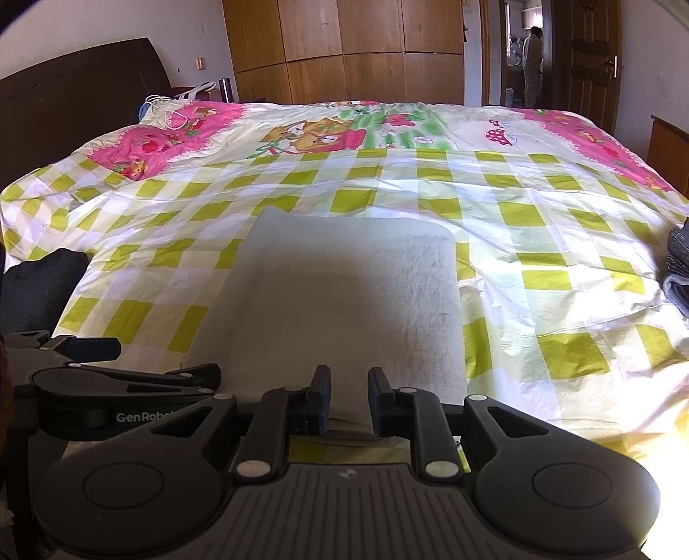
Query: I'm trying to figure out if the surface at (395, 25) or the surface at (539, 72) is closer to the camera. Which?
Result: the surface at (395, 25)
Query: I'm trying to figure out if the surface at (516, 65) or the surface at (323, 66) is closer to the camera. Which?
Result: the surface at (323, 66)
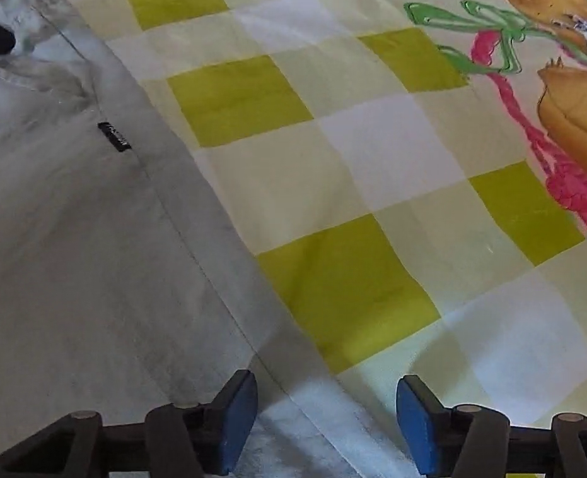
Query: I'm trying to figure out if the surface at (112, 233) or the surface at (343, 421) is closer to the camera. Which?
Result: the surface at (343, 421)
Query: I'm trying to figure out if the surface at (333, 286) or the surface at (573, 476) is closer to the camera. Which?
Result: the surface at (573, 476)
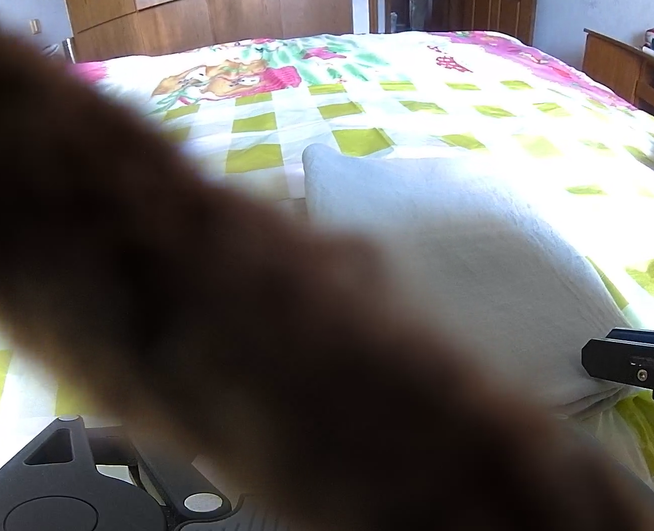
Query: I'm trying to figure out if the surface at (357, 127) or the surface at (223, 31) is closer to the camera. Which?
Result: the surface at (357, 127)
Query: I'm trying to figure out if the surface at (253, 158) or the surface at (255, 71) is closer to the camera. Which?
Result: the surface at (253, 158)
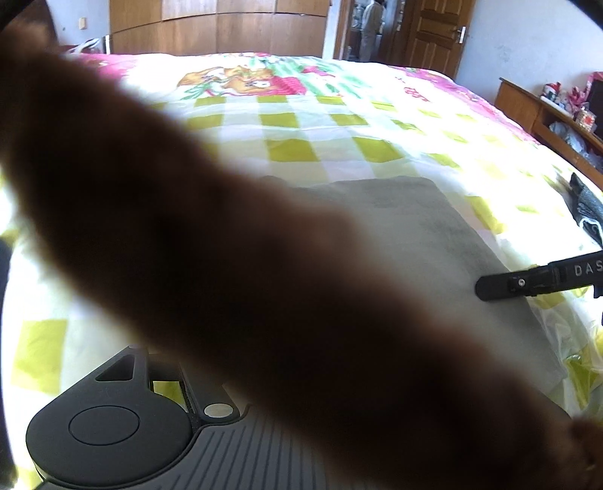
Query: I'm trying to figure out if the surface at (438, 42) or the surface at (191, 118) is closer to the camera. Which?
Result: the surface at (191, 118)
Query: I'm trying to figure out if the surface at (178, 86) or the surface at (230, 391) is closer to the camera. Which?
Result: the surface at (230, 391)
